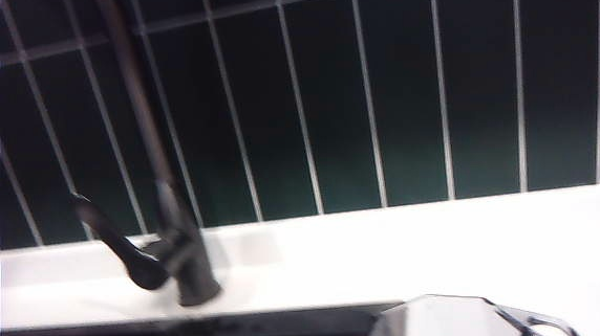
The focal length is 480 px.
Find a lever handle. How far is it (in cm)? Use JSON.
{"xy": [145, 269], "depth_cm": 45.7}
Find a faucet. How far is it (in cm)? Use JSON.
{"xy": [178, 254], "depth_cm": 48.8}
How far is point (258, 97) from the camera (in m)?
0.529
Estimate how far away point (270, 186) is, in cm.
56.6
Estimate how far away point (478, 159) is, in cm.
51.8
